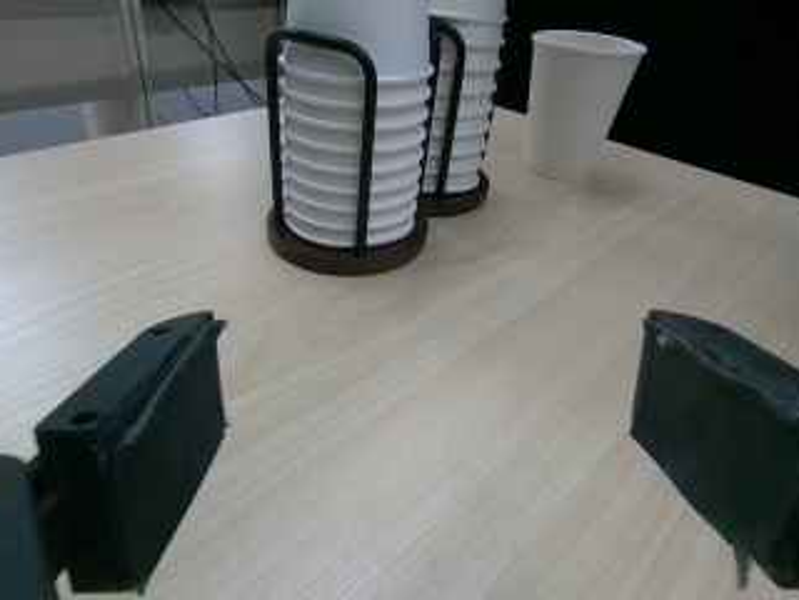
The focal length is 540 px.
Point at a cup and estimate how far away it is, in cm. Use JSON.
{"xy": [583, 68], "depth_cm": 37.5}
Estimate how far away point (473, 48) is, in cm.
31.1
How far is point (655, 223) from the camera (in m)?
0.371
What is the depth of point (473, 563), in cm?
17.4
